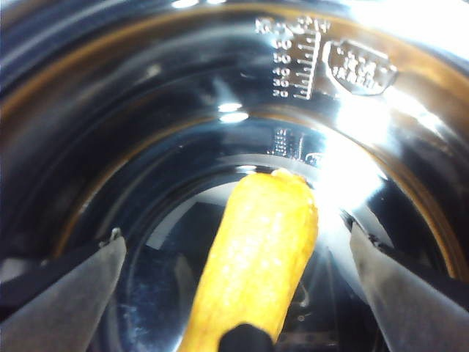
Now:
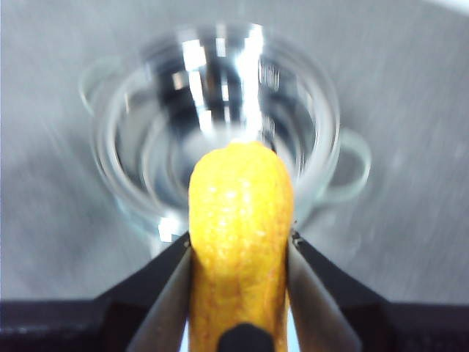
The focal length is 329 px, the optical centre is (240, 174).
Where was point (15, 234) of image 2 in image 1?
out of view
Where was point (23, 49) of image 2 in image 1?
out of view
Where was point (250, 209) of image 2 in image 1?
moved
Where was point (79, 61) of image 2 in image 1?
out of view
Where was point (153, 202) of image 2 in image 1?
out of view
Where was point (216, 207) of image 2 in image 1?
moved
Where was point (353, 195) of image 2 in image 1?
out of view
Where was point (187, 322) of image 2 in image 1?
moved
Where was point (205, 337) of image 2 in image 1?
moved
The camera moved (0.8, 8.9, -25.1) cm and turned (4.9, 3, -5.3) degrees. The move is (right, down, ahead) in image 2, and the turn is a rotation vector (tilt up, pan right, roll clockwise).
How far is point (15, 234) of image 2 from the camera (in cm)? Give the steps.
Match in image 1: out of view, so can't triangulate
Depth by eye ≈ 41.3 cm
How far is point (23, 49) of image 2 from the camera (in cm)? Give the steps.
Match in image 1: out of view, so can't triangulate
Depth by eye ≈ 54.3 cm
